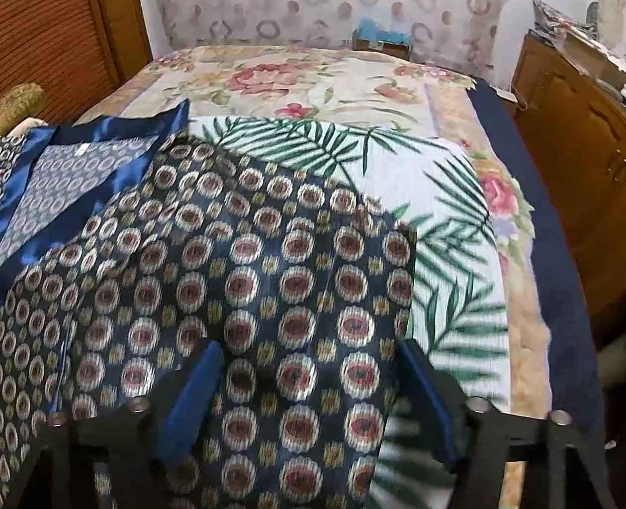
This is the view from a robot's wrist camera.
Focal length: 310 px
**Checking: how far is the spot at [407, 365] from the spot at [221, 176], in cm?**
About 14.3 centimetres.

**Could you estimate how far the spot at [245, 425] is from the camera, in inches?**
I'd say 4.0 inches.

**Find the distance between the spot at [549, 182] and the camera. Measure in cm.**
It's roughly 114.3 centimetres from the lens.

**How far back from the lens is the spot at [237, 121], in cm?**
The camera is 22.0 centimetres from the spot at [237, 121].

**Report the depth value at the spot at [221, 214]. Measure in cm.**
15.7 centimetres.

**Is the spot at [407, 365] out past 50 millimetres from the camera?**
yes

